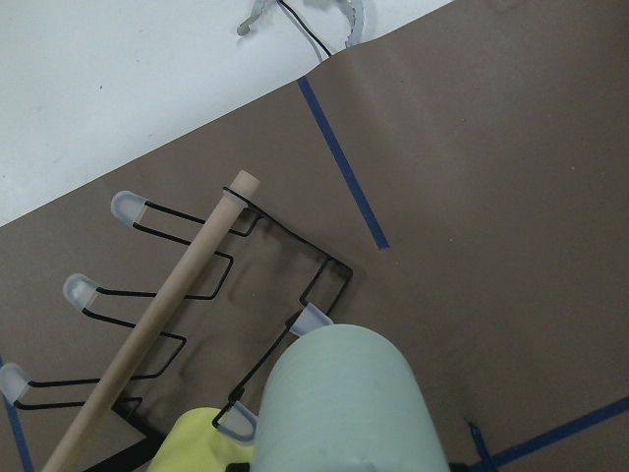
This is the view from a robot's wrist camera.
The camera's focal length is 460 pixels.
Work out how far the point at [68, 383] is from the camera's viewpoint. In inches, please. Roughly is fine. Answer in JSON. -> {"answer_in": 18}
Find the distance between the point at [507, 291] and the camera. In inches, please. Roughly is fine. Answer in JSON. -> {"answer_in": 16}
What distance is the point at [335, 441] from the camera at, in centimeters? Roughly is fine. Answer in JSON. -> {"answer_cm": 12}
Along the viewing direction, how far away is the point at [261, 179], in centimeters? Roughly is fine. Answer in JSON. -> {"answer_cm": 45}
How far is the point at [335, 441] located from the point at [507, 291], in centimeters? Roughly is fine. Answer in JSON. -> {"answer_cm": 34}
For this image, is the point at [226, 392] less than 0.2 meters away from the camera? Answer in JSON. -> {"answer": false}
